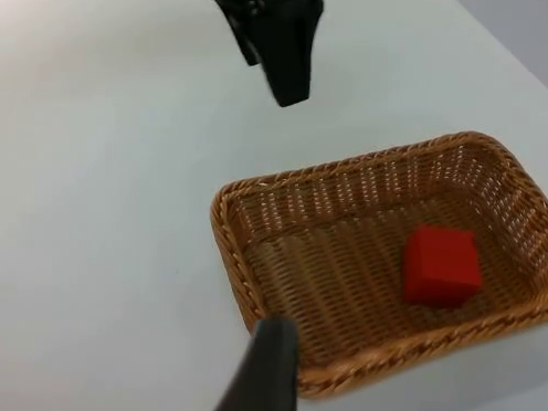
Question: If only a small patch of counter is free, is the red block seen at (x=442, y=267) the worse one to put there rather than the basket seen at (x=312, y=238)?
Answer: no

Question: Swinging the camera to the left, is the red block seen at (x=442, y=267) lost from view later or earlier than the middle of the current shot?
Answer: earlier

